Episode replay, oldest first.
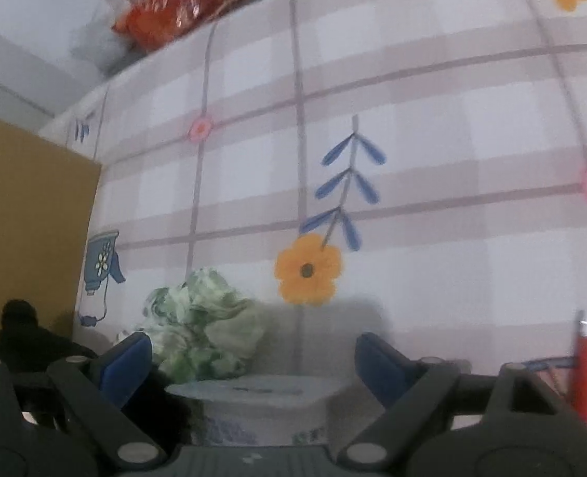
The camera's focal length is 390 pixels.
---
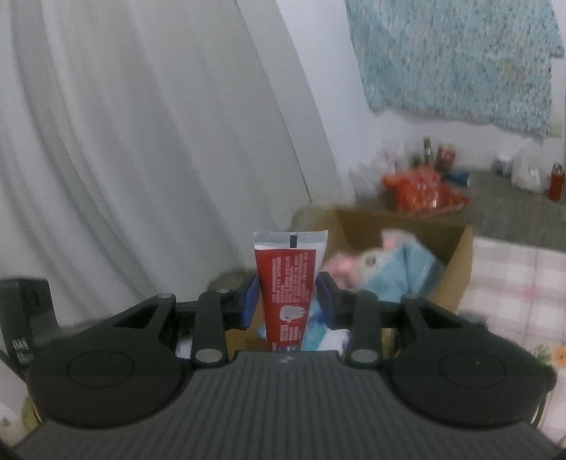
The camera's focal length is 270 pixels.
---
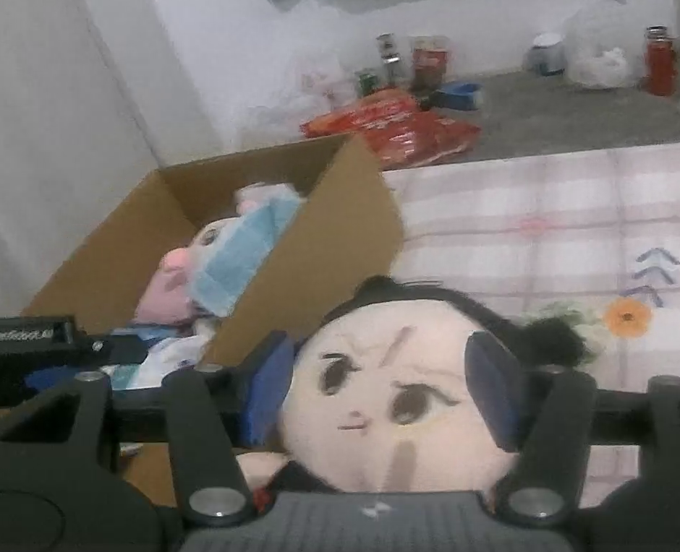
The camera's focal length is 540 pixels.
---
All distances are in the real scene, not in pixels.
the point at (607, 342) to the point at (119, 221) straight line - 50.2 cm
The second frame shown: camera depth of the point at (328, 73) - 132.4 cm
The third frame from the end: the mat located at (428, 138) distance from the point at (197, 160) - 13.9 cm
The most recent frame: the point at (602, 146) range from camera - 118.1 cm
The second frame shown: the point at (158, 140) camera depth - 108.7 cm
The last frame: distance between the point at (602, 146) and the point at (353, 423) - 117.1 cm
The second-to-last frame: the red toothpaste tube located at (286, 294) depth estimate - 13.9 cm
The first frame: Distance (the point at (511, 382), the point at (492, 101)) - 12.5 cm
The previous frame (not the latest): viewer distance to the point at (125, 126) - 97.5 cm
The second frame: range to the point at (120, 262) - 103.7 cm
